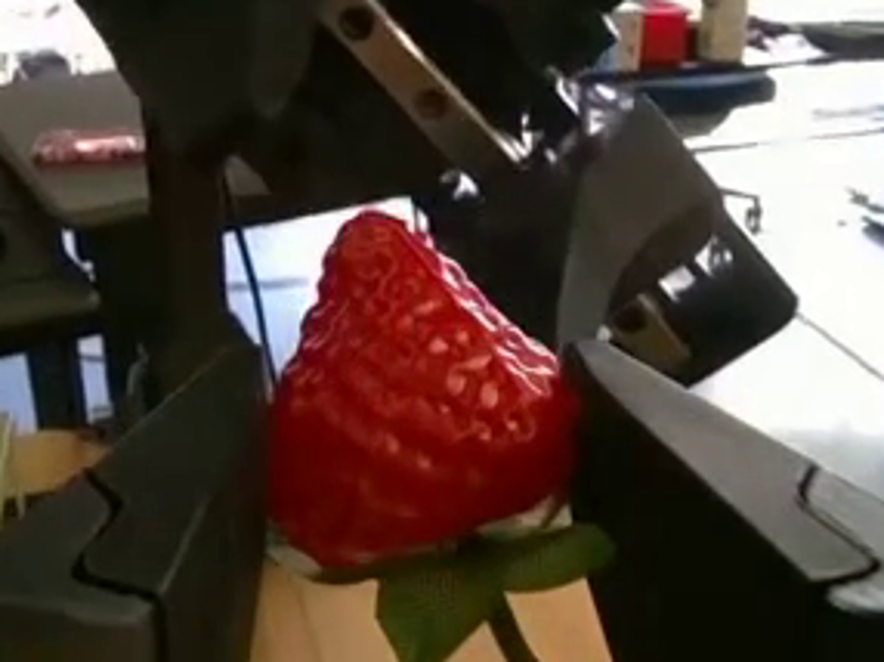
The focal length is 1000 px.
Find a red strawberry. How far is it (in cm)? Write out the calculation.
Location: (425, 409)
Opposite edges: (290, 537), (496, 310)
Size in pixels = sqrt((496 - 290)^2 + (537 - 310)^2) = 307 px
True size ≈ 2.9 cm
Depth = focal length * true size / size in pixels = 1000 * 2.9 / 307 = 9.4 cm
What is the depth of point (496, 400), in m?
0.09
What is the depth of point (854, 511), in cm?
6.7
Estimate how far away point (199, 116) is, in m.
0.11
